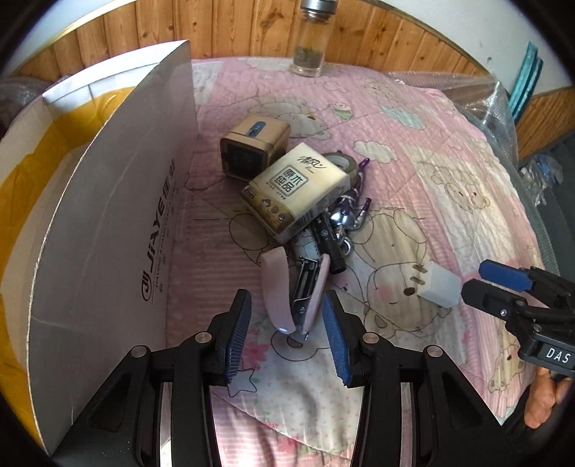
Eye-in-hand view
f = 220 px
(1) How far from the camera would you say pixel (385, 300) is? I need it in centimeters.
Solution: 16.6 cm.
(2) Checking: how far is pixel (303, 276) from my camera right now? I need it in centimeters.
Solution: 14.7 cm.
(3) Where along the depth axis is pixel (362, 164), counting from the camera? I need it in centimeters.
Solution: 22.9 cm.
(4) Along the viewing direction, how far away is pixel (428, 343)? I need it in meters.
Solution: 0.150 m.
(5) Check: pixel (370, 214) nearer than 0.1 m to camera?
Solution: No.
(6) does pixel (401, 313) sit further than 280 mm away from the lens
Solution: No.
